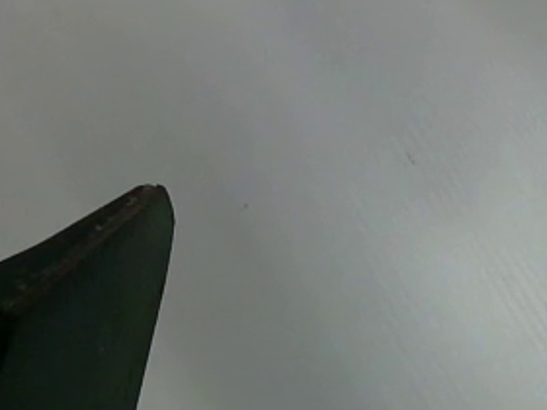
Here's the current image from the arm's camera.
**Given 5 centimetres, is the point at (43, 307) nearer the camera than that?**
No.

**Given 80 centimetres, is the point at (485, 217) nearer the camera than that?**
Yes.

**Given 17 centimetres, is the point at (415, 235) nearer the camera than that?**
No.

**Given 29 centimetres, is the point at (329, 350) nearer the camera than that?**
No.

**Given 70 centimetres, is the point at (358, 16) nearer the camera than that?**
Yes.

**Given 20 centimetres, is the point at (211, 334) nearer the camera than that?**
No.

